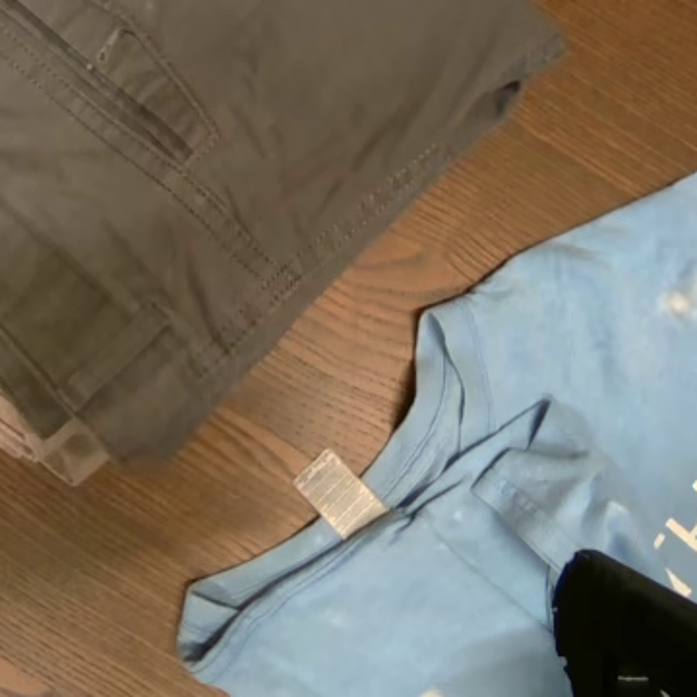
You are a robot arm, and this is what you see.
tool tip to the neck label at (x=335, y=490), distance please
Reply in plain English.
The neck label at (x=335, y=490) sits 23.1 centimetres from the gripper's fingertips.
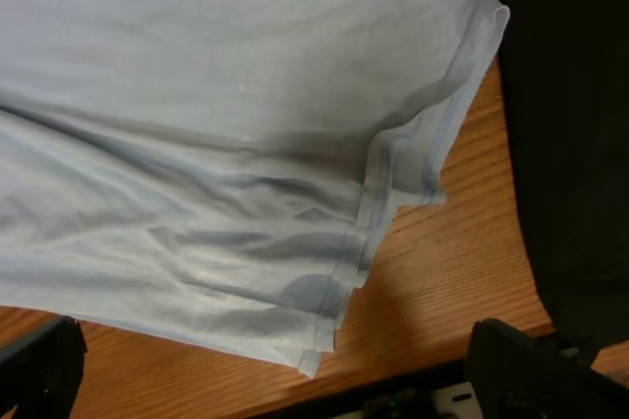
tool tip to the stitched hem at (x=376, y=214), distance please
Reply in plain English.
The stitched hem at (x=376, y=214) sits 22.8 centimetres from the gripper's fingertips.
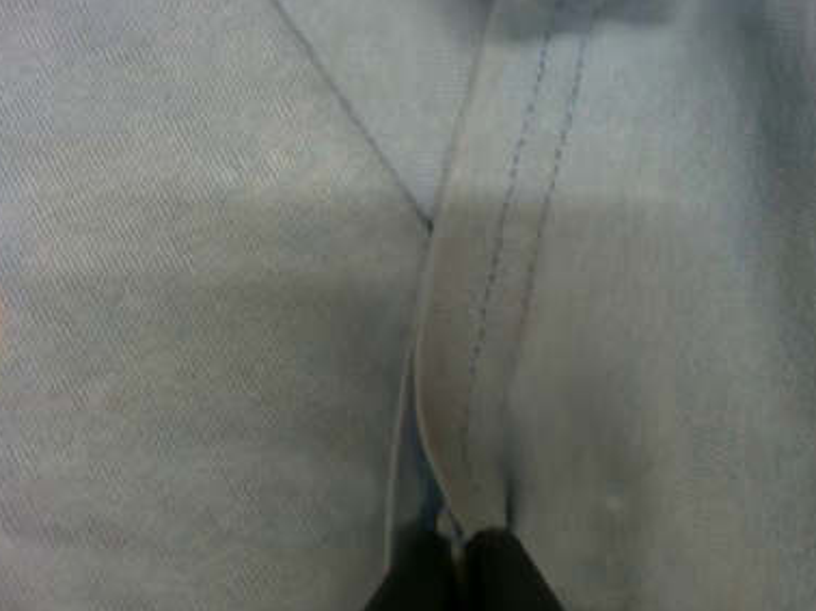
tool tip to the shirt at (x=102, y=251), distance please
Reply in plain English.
The shirt at (x=102, y=251) sits 7.0 centimetres from the gripper's fingertips.
